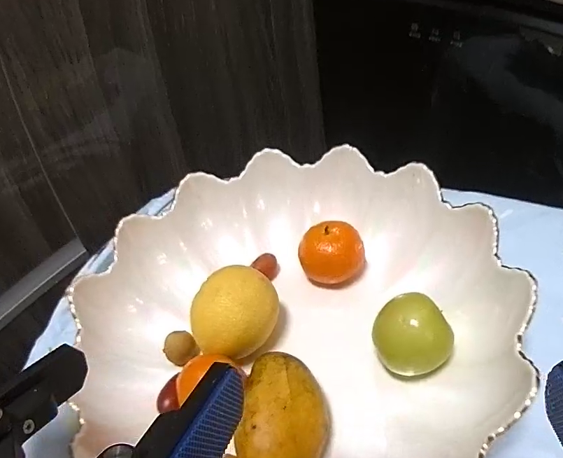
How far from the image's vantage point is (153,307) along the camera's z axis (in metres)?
0.301

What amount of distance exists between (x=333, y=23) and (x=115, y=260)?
1.361 ft

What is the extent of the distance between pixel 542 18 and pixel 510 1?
0.036 metres

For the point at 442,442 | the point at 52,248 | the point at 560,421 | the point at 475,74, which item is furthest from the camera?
the point at 52,248

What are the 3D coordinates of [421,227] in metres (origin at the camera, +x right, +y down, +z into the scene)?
(0.096, -0.001, 0.287)

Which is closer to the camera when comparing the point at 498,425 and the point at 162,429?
the point at 162,429

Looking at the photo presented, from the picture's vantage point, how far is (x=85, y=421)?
8.06 inches

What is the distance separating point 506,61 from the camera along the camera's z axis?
0.370 meters

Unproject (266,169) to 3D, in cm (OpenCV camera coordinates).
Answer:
(-1.2, -4.5, 33.4)

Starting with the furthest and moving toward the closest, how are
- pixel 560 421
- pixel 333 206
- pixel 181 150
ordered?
pixel 181 150 → pixel 333 206 → pixel 560 421

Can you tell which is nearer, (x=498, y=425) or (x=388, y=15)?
(x=498, y=425)

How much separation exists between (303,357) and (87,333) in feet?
0.471

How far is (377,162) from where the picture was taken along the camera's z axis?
2.030 ft

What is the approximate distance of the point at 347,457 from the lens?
0.212m

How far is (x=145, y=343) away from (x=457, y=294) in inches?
8.37

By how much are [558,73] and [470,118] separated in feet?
0.420

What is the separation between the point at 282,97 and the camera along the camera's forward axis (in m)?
0.644

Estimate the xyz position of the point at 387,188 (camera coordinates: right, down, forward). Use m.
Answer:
(0.076, -0.029, 0.305)

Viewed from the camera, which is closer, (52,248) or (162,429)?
(162,429)

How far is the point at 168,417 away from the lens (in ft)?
0.299

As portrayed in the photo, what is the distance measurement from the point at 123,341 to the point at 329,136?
491 mm

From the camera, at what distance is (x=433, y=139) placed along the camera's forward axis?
51.0cm

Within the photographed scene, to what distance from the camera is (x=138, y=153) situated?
1.736ft
